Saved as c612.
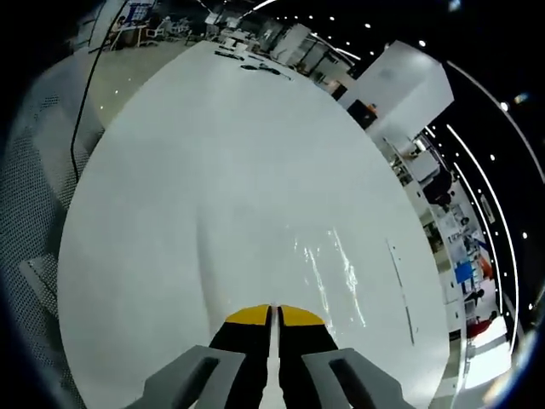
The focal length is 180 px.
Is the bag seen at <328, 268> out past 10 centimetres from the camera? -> yes
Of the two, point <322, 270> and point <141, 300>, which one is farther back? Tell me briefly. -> Point <322, 270> is more distant.
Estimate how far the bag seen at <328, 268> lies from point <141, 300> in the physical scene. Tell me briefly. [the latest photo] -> I get 22.6 centimetres.
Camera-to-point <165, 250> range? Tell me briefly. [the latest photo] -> Roughly 14.6 centimetres from the viewpoint.
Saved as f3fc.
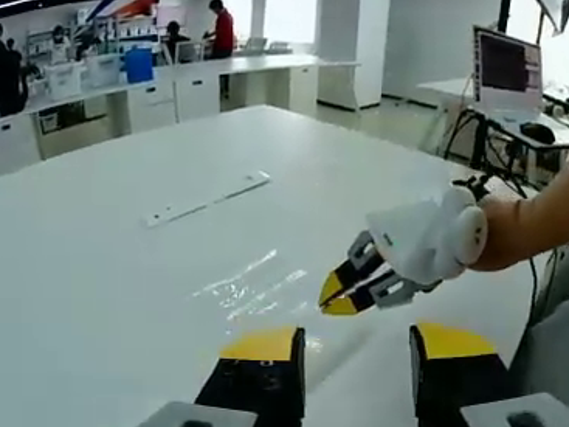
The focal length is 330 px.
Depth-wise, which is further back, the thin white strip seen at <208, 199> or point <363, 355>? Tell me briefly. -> The thin white strip seen at <208, 199> lies farther out.
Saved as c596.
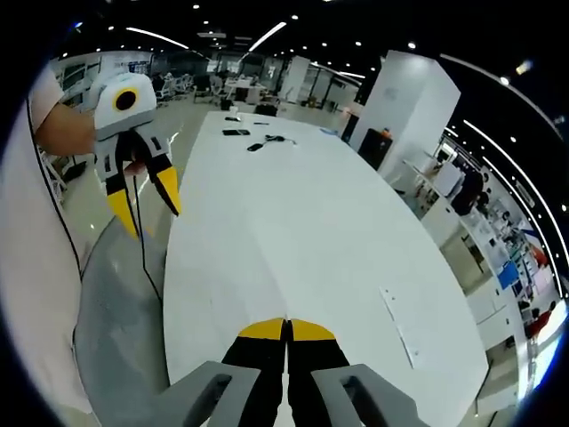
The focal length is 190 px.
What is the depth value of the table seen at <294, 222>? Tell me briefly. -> About 59.3 centimetres from the camera.
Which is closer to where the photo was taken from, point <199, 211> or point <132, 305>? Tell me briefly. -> Should be point <132, 305>.
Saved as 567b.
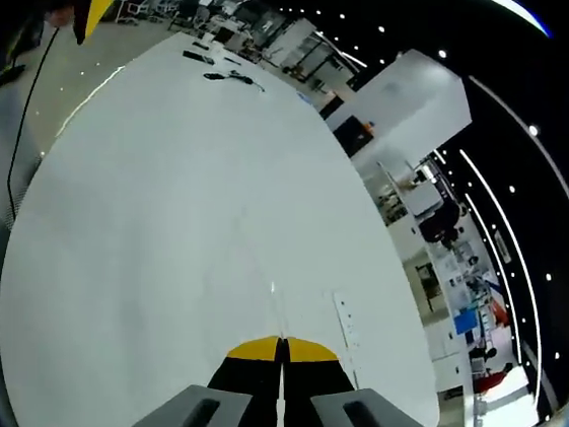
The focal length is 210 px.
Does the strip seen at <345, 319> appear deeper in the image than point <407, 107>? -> no
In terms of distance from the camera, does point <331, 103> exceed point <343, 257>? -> yes
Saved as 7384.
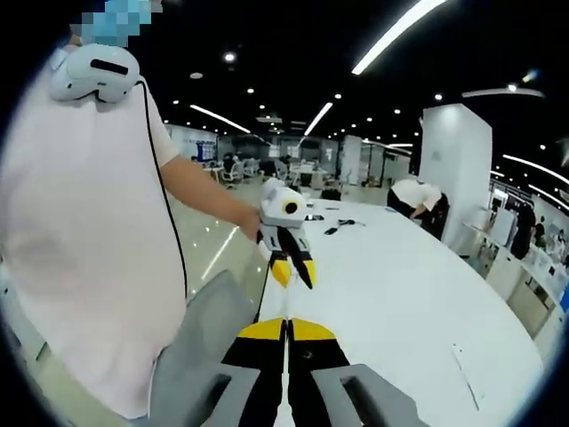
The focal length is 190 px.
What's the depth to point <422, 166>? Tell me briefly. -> Its depth is about 265.0 centimetres.
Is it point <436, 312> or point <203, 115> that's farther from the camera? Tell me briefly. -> Point <203, 115> lies farther out.
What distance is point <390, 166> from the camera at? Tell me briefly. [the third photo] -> That's 239.8 centimetres.
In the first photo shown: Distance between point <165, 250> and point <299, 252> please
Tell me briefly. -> Best guess: 15.6 centimetres.
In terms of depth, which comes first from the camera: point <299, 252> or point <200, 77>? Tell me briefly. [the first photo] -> It looks like point <299, 252> is nearer.
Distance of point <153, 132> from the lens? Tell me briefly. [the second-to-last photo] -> 34.4 centimetres from the camera.
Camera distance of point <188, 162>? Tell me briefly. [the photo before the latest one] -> It's 36.2 centimetres away.
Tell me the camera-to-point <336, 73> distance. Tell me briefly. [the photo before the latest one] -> Somewhere near 563.4 centimetres.
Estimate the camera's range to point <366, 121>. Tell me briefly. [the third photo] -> The depth is 264.7 centimetres.
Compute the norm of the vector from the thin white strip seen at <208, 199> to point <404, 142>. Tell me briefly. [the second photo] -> 293.6 centimetres
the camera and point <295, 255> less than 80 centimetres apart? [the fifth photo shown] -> yes
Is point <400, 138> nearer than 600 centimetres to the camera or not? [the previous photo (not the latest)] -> yes
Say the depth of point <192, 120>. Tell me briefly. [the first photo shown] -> The camera is 24.8 centimetres from point <192, 120>.
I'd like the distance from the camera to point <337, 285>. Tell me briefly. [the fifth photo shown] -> That's 63.2 centimetres.
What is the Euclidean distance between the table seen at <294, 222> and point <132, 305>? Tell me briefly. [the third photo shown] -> Roughly 49.8 centimetres.
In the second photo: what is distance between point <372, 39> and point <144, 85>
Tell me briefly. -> I'd say 330.4 centimetres.
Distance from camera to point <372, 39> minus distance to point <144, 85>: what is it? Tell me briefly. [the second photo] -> Roughly 182.8 centimetres.
